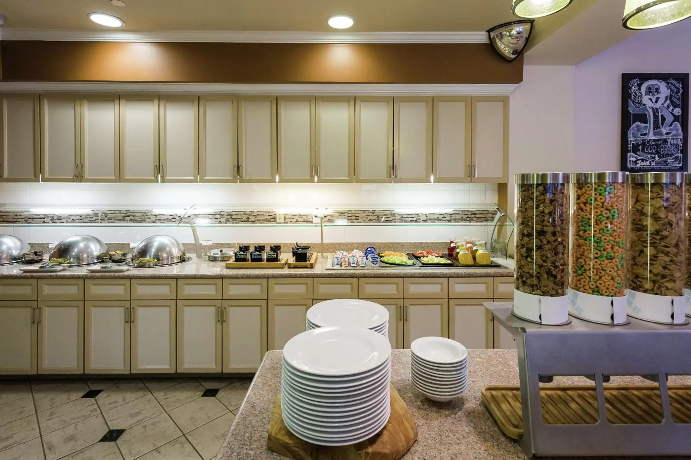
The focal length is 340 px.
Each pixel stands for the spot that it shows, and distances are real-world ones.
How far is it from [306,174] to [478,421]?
2488mm

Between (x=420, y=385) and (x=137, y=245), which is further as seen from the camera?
(x=137, y=245)

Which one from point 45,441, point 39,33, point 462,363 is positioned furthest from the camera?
point 39,33

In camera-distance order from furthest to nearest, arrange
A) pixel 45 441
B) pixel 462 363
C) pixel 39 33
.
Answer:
pixel 39 33 → pixel 45 441 → pixel 462 363

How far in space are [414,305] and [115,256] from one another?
2.58m

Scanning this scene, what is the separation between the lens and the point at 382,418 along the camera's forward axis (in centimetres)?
77

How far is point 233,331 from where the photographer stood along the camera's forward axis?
2706 mm

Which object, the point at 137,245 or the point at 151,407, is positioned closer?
the point at 151,407

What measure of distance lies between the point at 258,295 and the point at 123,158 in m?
1.75

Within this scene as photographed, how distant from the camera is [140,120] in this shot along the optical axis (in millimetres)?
2981

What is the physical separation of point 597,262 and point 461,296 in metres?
1.98

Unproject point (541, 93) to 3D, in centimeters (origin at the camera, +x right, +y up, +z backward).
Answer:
(181, 127, -315)

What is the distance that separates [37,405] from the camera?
2.43 metres

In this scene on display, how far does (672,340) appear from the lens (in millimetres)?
776

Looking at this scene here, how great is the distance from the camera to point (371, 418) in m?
0.74

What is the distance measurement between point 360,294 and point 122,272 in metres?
1.88

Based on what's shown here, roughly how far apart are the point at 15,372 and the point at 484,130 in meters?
4.34

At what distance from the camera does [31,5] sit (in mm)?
2430

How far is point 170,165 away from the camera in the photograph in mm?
3013

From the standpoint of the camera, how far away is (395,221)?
11.2 ft

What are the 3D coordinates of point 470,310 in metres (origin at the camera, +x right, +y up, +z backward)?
(1.00, -0.64, -2.75)

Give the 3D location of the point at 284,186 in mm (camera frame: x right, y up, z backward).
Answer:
(-609, 438, -3376)

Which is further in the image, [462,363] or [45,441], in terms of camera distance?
[45,441]
